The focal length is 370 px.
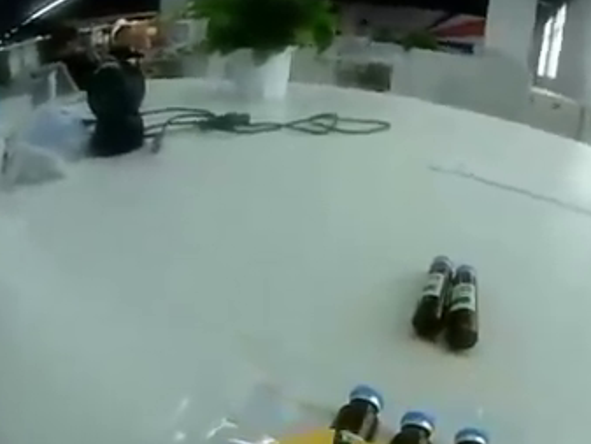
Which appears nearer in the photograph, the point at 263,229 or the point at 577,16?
the point at 263,229

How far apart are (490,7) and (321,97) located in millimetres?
4722

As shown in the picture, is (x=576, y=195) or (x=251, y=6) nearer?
(x=576, y=195)

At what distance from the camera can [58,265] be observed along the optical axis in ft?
0.866

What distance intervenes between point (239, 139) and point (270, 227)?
28.2 centimetres

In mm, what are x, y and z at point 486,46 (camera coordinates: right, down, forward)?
(2506, -2505, 4195)

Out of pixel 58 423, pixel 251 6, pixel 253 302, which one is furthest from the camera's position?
pixel 251 6

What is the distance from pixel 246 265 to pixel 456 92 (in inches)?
59.38

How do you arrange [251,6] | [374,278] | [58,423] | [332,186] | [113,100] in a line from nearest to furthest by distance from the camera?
[58,423] → [374,278] → [332,186] → [113,100] → [251,6]

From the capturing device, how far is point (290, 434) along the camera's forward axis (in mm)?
146

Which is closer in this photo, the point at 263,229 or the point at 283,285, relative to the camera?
the point at 283,285

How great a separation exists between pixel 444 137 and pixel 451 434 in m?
0.559

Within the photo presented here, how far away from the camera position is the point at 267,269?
0.259 metres

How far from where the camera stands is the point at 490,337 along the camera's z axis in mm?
192

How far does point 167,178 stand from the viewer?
42.0cm

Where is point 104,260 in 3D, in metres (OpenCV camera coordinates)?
(-0.155, 0.027, 0.269)

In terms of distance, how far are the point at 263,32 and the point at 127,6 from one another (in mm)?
5832

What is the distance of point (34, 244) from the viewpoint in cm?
29.4

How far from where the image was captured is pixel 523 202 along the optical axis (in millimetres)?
374

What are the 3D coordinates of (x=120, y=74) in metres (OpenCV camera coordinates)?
(-0.260, -0.215, 0.465)

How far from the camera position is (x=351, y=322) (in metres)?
0.210

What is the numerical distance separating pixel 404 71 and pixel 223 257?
1.520m

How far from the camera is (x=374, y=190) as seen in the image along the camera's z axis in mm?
384
